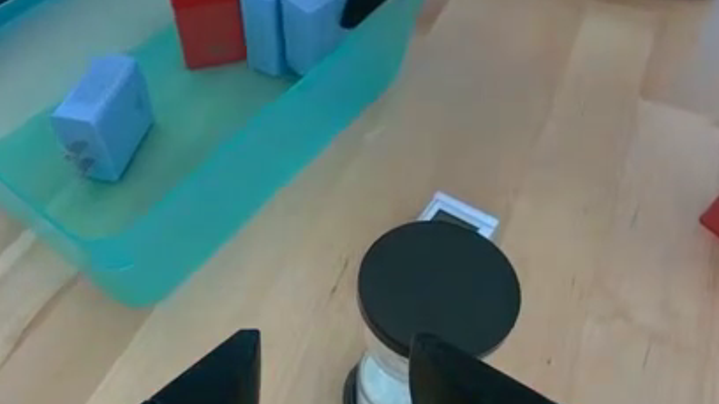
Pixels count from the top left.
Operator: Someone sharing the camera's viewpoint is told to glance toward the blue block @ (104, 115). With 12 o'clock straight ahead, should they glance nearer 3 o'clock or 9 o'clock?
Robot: 9 o'clock.
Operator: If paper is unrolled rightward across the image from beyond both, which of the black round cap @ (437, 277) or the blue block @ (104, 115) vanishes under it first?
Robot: The blue block.
